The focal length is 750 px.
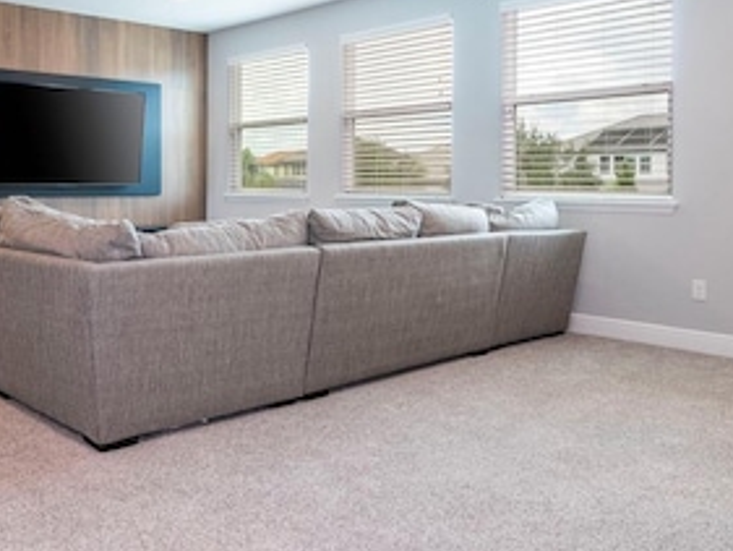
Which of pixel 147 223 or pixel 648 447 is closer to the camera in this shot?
pixel 648 447

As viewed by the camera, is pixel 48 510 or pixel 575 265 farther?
pixel 575 265

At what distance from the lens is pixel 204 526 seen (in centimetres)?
210

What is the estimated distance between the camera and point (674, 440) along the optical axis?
10.3ft

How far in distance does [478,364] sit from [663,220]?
5.02 ft

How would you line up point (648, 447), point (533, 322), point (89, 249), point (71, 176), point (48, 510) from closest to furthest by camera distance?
point (48, 510)
point (89, 249)
point (648, 447)
point (533, 322)
point (71, 176)

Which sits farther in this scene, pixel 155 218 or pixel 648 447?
pixel 155 218

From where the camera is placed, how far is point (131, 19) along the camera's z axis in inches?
259

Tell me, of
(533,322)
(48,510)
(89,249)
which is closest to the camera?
(48,510)

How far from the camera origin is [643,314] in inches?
196

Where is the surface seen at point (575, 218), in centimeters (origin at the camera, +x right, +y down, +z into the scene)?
(126, -39, 515)

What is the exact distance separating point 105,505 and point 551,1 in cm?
428

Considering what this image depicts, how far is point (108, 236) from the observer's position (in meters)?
2.50

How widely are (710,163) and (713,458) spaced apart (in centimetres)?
219

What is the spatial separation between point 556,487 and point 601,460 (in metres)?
0.33

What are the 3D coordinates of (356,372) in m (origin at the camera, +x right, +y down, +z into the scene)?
(-0.08, 0.42, 3.52)

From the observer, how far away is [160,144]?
23.2 ft

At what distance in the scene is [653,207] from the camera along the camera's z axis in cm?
485

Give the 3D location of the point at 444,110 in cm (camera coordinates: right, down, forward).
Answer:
(54, -123, 574)

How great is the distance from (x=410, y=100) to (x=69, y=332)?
13.1 feet

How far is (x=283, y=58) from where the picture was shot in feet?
22.4

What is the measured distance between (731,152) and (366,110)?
104 inches

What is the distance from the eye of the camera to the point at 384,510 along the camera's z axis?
2307 mm
